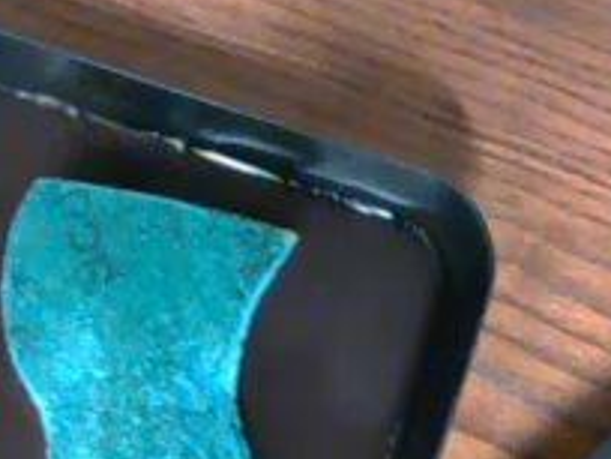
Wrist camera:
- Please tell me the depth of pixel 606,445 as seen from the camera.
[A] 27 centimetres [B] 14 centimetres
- A
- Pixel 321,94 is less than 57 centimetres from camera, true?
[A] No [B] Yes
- B
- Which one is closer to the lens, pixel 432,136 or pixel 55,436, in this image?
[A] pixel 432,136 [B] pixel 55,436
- B
